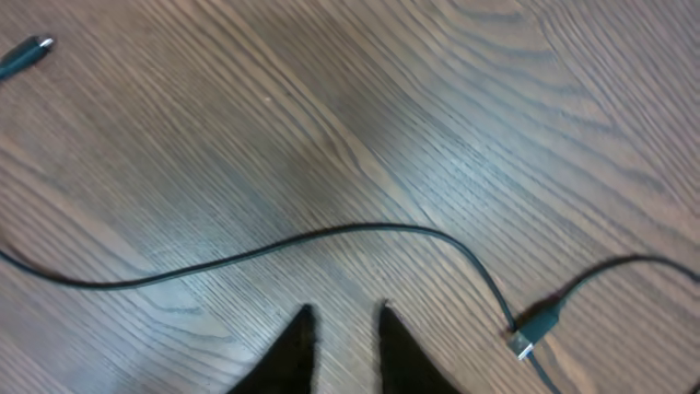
[request] From this vantage point, how far off is the surface at (201,139)?
[reply] Its depth is about 229 millimeters.
[request] what depth is the surface at (209,298) at
[reply] It's 249 millimeters away.
[request] If you measured straight from the surface at (19,289) to the surface at (198,37) with a ruler, what would you get?
[reply] 219 millimeters or so.
[request] So how far away from us is the surface at (598,304) in this picture?
[reply] Somewhere near 246 millimeters.
[request] Give the depth of the surface at (198,37) relative to the camera.
[reply] Depth: 218 millimeters.
[request] Tell me the distance from the viewpoint to the surface at (19,289).
[reply] 250 millimeters from the camera.
